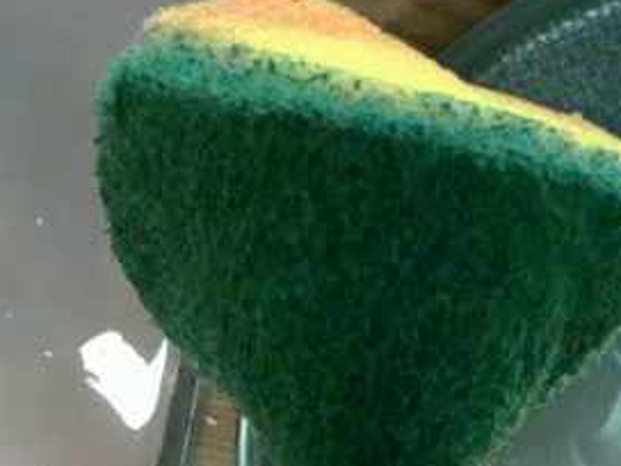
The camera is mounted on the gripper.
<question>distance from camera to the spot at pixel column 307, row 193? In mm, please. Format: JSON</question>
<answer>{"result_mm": 61}</answer>
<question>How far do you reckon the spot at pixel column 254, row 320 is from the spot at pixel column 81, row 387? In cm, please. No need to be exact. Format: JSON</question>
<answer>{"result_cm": 21}</answer>
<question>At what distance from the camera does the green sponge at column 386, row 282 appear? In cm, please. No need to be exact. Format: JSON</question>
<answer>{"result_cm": 6}</answer>
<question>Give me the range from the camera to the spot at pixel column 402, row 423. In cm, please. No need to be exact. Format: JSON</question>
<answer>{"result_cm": 7}</answer>
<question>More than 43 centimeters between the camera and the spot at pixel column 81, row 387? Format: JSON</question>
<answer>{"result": false}</answer>
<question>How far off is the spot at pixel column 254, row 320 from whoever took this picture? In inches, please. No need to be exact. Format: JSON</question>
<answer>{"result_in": 3}</answer>
